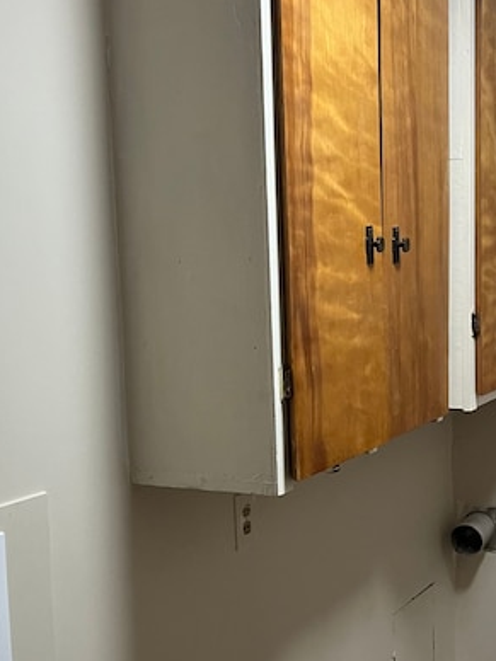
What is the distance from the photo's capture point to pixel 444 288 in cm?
241

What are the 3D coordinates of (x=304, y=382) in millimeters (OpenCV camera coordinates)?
(94, 87, 1837)

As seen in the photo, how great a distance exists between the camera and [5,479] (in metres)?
1.67

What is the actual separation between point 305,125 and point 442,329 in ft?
2.44

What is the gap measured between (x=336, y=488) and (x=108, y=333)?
3.21ft

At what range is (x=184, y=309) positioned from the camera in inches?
73.5

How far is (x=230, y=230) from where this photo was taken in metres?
1.80

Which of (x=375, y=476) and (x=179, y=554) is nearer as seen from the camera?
(x=179, y=554)

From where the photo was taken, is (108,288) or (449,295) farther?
(449,295)

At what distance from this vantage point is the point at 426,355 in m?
2.32

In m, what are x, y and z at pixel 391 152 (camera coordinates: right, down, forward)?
(0.28, -0.34, 2.13)

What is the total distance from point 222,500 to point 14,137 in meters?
0.86

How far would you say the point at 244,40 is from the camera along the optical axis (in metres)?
1.75

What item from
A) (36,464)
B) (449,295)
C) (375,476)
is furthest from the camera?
(375,476)

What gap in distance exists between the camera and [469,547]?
3.28 metres

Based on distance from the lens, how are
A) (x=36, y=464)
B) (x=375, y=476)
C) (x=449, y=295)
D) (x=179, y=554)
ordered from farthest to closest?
(x=375, y=476)
(x=449, y=295)
(x=179, y=554)
(x=36, y=464)

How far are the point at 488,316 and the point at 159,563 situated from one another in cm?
99

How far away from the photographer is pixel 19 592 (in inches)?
66.1

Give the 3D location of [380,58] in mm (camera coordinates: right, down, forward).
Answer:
(249, -508, 2078)

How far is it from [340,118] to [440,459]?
1.66 meters

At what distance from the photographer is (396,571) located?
3.01m

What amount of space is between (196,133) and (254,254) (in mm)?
224

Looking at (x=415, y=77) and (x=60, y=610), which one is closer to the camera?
(x=60, y=610)
